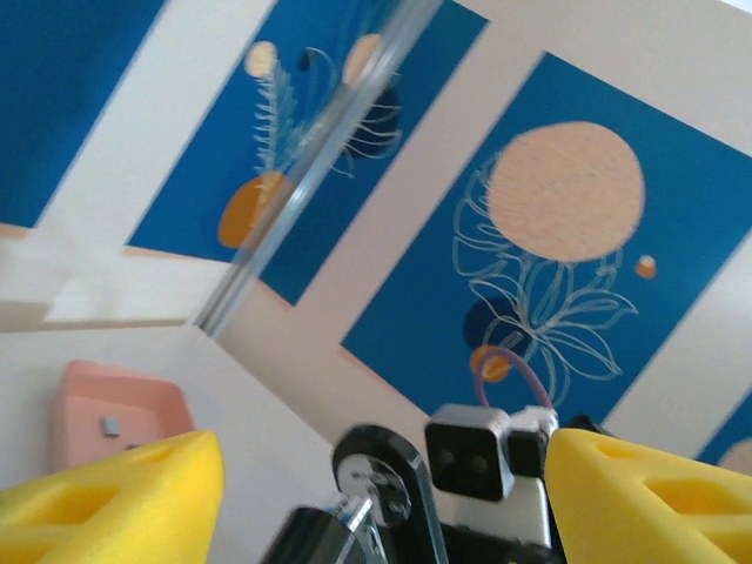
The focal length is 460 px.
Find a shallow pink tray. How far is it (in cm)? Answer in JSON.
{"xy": [147, 405], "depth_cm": 54.6}
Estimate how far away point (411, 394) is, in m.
0.789
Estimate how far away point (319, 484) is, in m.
0.637
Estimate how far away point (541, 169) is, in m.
0.763
